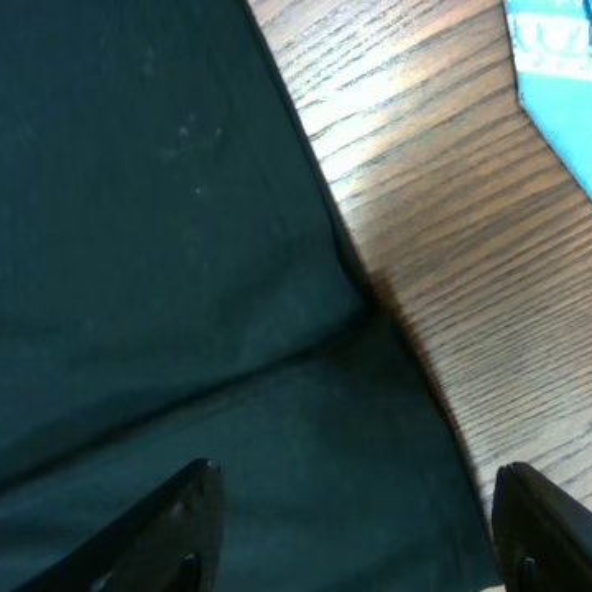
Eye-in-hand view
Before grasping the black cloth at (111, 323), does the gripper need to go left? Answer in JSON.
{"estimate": true}
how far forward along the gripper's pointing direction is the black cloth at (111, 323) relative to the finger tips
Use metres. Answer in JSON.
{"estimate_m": 0.127}
